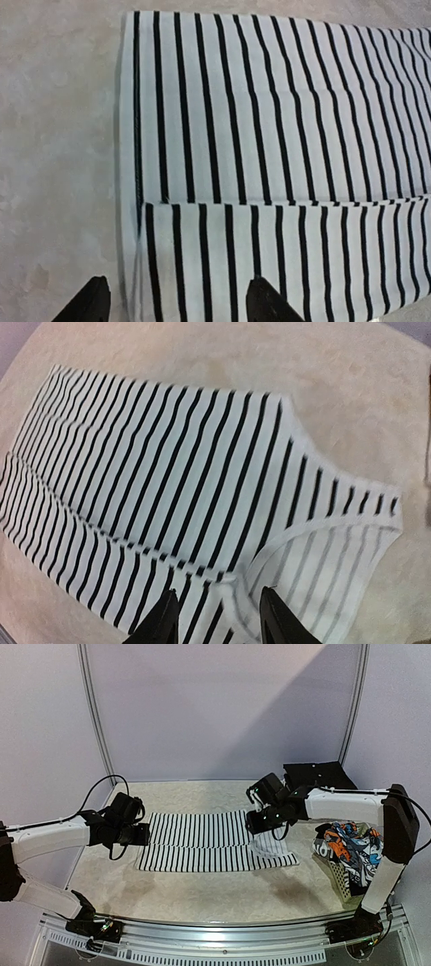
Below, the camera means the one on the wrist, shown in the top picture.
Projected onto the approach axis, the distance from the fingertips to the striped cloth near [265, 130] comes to 14.2 centimeters.
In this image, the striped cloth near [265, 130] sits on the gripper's right.
